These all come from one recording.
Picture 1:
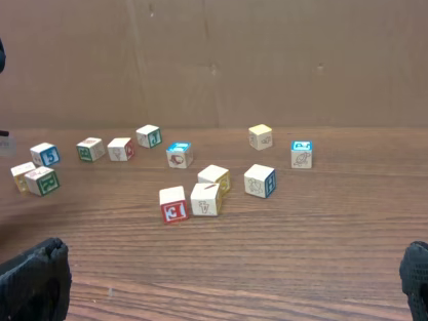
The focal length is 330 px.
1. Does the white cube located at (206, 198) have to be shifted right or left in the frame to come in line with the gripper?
right
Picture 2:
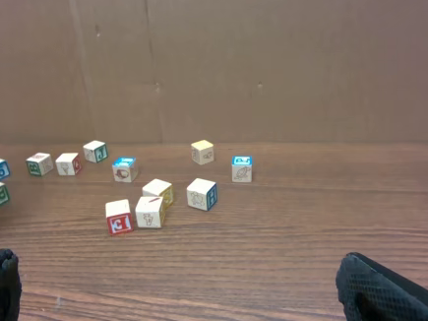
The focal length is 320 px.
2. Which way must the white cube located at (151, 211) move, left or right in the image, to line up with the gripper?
right
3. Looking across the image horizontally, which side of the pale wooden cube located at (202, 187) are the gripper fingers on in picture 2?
left
